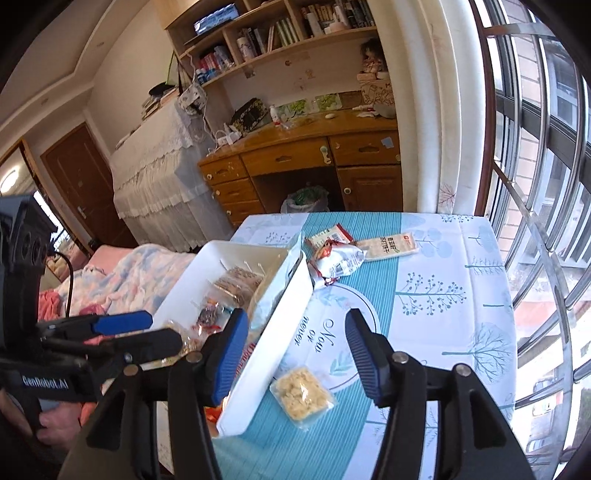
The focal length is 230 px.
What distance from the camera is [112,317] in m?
0.147

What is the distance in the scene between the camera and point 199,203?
4.693 feet

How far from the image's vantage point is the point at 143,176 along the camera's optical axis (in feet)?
4.741

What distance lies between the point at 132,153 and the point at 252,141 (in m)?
1.294

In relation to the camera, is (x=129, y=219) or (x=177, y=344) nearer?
(x=177, y=344)

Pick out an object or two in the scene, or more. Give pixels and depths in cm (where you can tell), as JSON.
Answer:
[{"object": "long flat cream bar", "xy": [391, 245], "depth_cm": 40.3}, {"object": "puffy silver-and-red pouch", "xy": [338, 260], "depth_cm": 37.6}, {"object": "crumbly snack bar", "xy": [303, 395], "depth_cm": 25.6}, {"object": "flat red-and-white packet", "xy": [328, 234]}]

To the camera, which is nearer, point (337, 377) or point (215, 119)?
point (337, 377)

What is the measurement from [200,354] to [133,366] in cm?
3.1

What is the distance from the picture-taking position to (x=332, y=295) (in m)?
0.390

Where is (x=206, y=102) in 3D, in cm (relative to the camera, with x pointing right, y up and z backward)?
(-58.9, 99.8, -115.6)

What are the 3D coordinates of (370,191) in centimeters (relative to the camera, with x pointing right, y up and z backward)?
(35.2, 29.6, -100.4)

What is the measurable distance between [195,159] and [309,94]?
863 mm

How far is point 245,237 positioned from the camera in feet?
1.959

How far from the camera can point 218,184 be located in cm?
132.4

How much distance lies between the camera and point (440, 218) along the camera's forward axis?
1.381 feet

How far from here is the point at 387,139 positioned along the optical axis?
785 millimetres

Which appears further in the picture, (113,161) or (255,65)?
(113,161)

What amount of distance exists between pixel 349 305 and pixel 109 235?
3.514m
